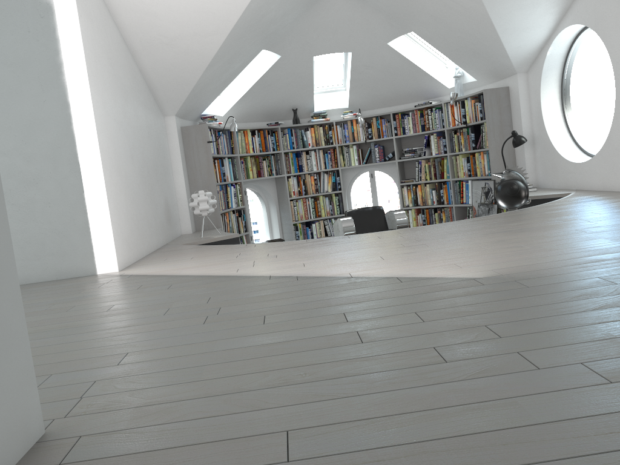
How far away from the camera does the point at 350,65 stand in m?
8.07

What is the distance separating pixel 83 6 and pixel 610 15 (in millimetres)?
4664

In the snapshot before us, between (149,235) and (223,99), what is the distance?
3355 millimetres

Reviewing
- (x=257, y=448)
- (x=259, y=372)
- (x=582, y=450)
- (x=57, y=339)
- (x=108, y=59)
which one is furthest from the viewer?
(x=108, y=59)

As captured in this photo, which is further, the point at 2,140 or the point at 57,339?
the point at 2,140

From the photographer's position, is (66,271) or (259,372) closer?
(259,372)

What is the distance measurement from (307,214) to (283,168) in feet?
2.79

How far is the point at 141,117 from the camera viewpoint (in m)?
5.49

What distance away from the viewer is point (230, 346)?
6.20 ft

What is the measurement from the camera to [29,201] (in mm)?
4059

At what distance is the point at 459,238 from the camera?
3.63 metres

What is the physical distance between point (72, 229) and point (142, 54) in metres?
2.22

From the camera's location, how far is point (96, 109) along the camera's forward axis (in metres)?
4.11

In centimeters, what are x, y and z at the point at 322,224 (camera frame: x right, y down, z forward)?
(20, 13, 883)

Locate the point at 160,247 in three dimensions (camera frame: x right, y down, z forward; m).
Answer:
(-1.52, 0.32, 5.48)

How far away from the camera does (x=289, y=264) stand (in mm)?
3464

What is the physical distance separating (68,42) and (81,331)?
100.0 inches

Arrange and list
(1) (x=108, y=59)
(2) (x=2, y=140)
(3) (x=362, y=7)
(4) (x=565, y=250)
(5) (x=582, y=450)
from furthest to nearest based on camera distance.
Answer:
(3) (x=362, y=7)
(1) (x=108, y=59)
(2) (x=2, y=140)
(4) (x=565, y=250)
(5) (x=582, y=450)

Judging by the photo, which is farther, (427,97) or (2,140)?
(427,97)

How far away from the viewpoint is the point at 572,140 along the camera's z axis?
21.1 feet

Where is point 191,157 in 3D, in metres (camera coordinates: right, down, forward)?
(-1.53, -0.77, 6.94)

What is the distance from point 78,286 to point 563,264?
302cm

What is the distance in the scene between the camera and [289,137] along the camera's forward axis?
28.2 ft
